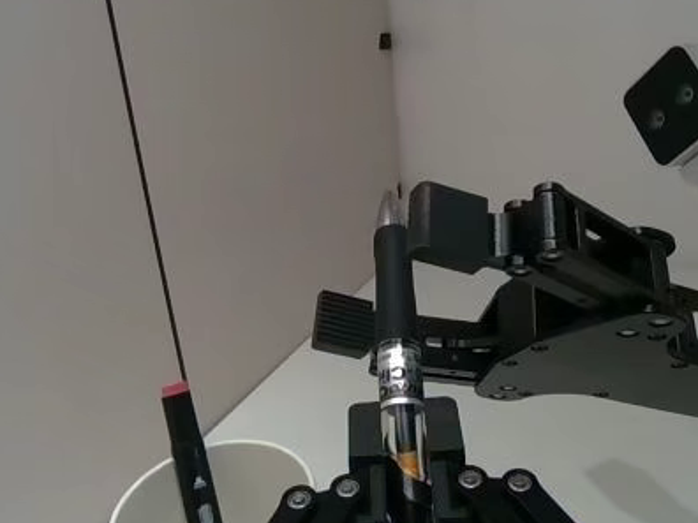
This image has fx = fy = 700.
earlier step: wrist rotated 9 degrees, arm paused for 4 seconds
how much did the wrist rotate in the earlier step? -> 9 degrees
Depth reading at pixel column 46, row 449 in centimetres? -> 42.1 cm.
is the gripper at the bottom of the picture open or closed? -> closed around a pen
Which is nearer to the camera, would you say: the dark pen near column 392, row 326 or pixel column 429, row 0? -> That's the dark pen near column 392, row 326.
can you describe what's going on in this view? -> two black robot grippers are meeting around a pen with a dark grip and a clear barrel, against plain pale surfaces. a black marker-like object with a red band stands in a round white container on the left. a dark square object with two round screw-like spots is at the upper right.
